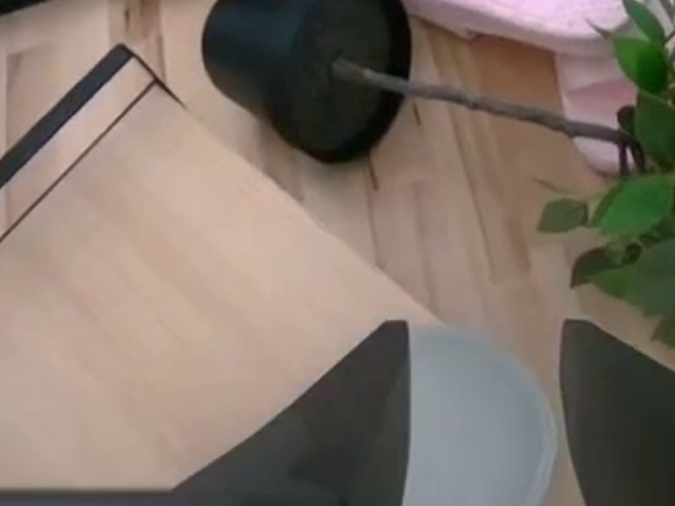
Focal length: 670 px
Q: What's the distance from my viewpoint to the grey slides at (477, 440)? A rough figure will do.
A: Estimated at 23 centimetres.
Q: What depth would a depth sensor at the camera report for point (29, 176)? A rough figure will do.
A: Maybe 36 centimetres.
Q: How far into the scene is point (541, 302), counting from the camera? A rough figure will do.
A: About 41 centimetres.
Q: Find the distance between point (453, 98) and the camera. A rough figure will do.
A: I'd say 39 centimetres.
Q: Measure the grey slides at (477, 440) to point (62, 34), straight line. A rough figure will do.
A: roughly 52 centimetres
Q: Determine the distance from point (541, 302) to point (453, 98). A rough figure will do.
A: ~14 centimetres
